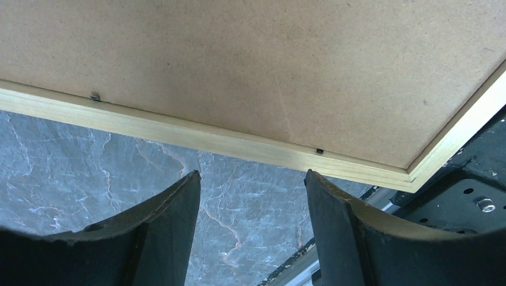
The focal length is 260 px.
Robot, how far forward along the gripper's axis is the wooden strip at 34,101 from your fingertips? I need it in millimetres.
Approx. 26 millimetres.
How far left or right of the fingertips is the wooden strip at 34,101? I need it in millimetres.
It's 118 millimetres left.
